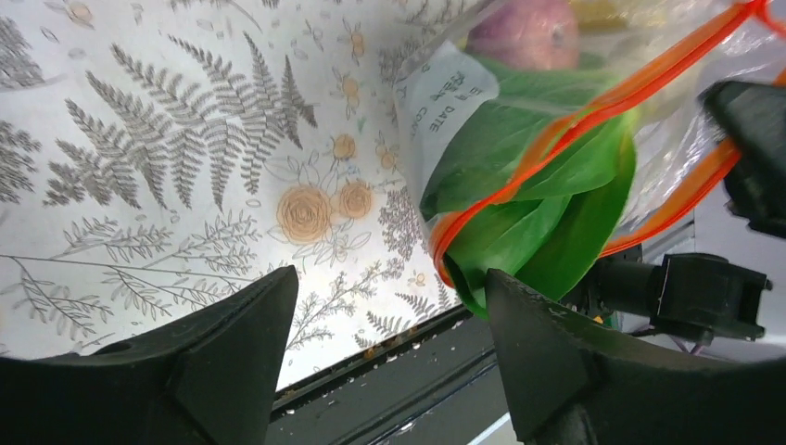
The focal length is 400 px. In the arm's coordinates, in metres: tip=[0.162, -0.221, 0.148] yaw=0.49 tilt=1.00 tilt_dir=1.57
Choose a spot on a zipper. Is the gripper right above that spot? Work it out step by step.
Zipper: pixel (575, 120)
Where the gripper would land: (267, 248)
Offset right in the image: about 0.045 m
Offset up in the image: about 0.055 m
Image right, in the arm's axes = (cos(yaw), sin(yaw)) = (cos(0.49), sin(0.49)) = (0.882, 0.471)
Image up, in the arm's axes = (-sin(yaw), cos(yaw)) = (-0.471, 0.882)
Move = offset right * image right + offset up * image up = 0.045 * (0.882, 0.471) + 0.055 * (-0.471, 0.882) = (0.014, 0.070) m
Target = tip + move = (0.162, -0.221) + (0.014, 0.070) = (0.176, -0.151) m
Length of the move = sqrt(0.014^2 + 0.070^2) = 0.071 m
Lined up (within 0.02 m)? 0.071 >= 0.02, so no
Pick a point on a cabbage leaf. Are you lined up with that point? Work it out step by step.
Cabbage leaf: pixel (528, 213)
Where the gripper would land: (267, 248)
Offset right in the image: about 0.051 m
Offset up in the image: about 0.024 m
Image right, in the arm's axes = (cos(yaw), sin(yaw)) = (cos(0.49), sin(0.49)) = (0.882, 0.471)
Image up, in the arm's axes = (-sin(yaw), cos(yaw)) = (-0.471, 0.882)
Move = offset right * image right + offset up * image up = 0.051 * (0.882, 0.471) + 0.024 * (-0.471, 0.882) = (0.034, 0.045) m
Target = tip + move = (0.162, -0.221) + (0.034, 0.045) = (0.196, -0.176) m
Length of the move = sqrt(0.034^2 + 0.045^2) = 0.056 m
Lined up (within 0.02 m)? 0.056 >= 0.02, so no
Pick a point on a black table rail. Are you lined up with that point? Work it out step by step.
Black table rail: pixel (436, 371)
Where the gripper would land: (267, 248)
Offset right in the image: about 0.147 m
Offset up in the image: about -0.117 m
Image right, in the arm's axes = (cos(yaw), sin(yaw)) = (cos(0.49), sin(0.49)) = (0.882, 0.471)
Image up, in the arm's axes = (-sin(yaw), cos(yaw)) = (-0.471, 0.882)
Move = offset right * image right + offset up * image up = 0.147 * (0.882, 0.471) + (-0.117) * (-0.471, 0.882) = (0.185, -0.034) m
Target = tip + move = (0.162, -0.221) + (0.185, -0.034) = (0.347, -0.255) m
Length of the move = sqrt(0.185^2 + (-0.034)^2) = 0.188 m
Lined up (within 0.02 m)? 0.188 >= 0.02, so no
